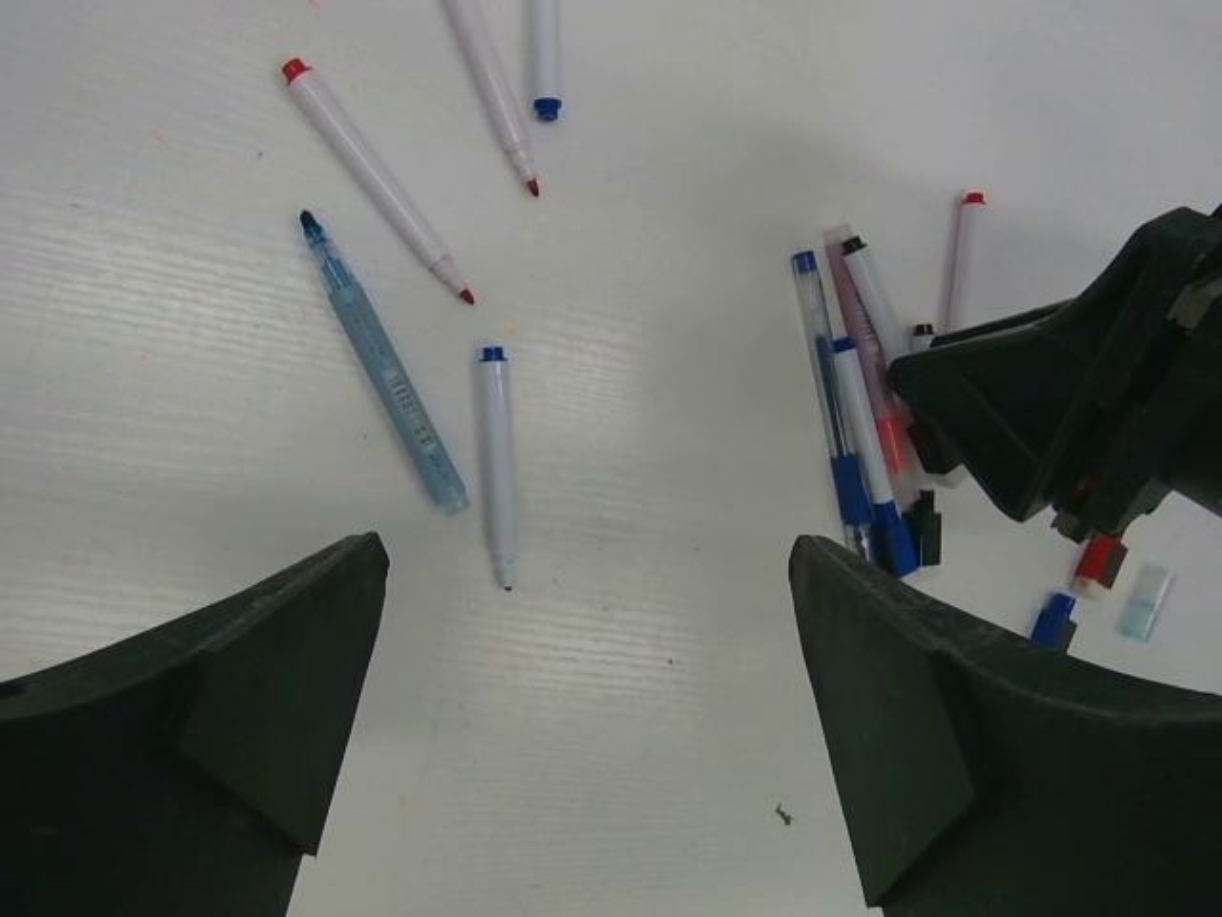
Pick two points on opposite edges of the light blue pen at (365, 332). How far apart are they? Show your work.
Physical span: about 10.5 cm
Edge pixels: (304, 213), (458, 512)
Apparent span = sqrt((458 - 304)^2 + (512 - 213)^2) = 336 px
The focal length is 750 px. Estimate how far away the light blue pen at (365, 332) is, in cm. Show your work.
Depth = focal length * physical span / apparent span = 750 * 10.5 / 336 = 23.4 cm
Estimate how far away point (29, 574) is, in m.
0.215
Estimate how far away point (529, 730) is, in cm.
27.4
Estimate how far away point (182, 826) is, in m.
0.083
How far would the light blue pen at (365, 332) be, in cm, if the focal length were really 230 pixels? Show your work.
Depth = focal length * physical span / apparent span = 230 * 10.5 / 336 = 7.2 cm
